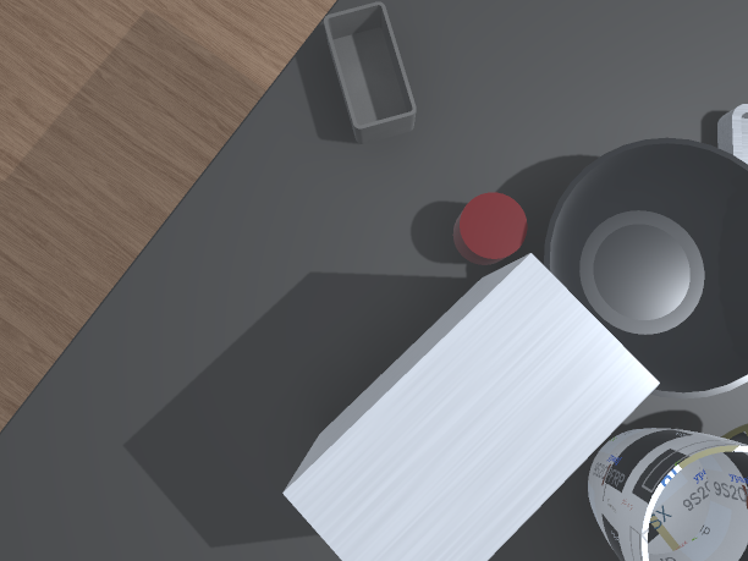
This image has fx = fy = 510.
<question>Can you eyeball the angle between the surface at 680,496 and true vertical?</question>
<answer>90°</answer>
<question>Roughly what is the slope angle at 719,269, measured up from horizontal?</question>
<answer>37°</answer>
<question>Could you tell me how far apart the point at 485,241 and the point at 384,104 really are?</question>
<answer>10.5cm</answer>
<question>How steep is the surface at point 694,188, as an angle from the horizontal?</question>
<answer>50°</answer>
